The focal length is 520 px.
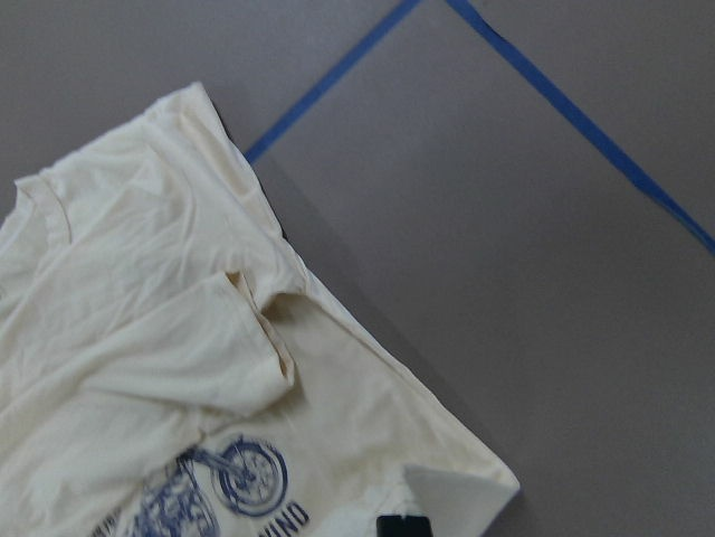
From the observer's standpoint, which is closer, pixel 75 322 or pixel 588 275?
pixel 588 275

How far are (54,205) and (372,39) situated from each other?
26.3cm

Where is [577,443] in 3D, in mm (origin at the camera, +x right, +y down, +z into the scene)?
(133, 107, 311)

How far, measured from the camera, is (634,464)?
304 mm

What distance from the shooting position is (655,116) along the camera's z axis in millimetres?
318

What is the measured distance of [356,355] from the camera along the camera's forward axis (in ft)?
1.098

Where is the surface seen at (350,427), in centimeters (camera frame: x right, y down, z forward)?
(-0.5, 10.3, 32.8)

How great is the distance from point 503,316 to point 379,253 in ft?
0.294

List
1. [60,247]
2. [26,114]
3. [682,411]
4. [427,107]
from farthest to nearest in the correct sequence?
[26,114]
[60,247]
[427,107]
[682,411]

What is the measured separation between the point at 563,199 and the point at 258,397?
232 millimetres

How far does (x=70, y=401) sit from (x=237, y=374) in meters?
0.129

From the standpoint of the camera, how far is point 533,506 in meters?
0.313

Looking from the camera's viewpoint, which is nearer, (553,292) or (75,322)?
(553,292)

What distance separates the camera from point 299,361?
339 mm

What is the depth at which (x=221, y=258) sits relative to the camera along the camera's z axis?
1.152ft

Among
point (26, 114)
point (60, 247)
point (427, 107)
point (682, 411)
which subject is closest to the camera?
point (682, 411)

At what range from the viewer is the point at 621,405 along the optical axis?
30.8 centimetres

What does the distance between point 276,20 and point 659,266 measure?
1.007ft

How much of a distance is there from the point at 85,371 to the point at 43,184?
0.147m

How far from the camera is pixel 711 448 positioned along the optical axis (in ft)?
0.973

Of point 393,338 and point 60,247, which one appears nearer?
point 393,338

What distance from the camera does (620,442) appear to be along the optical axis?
307 millimetres

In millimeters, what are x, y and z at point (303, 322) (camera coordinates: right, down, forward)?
(-36, 37, 343)
